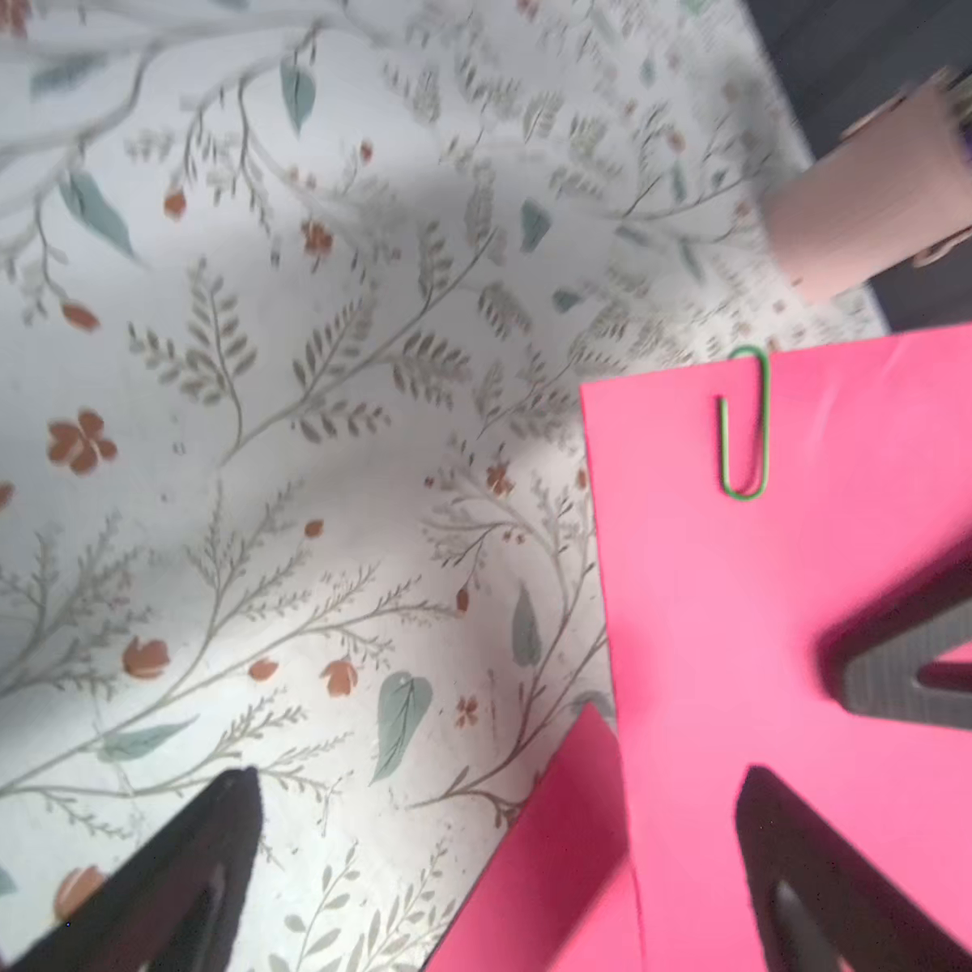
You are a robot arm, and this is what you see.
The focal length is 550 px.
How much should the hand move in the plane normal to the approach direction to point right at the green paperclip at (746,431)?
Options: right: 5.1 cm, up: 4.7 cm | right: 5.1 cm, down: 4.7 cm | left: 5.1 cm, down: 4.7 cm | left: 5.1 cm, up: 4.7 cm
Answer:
right: 5.1 cm, up: 4.7 cm
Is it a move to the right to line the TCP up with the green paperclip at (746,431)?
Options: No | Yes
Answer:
Yes
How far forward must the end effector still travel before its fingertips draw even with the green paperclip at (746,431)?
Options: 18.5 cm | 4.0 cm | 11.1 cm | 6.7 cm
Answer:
4.0 cm
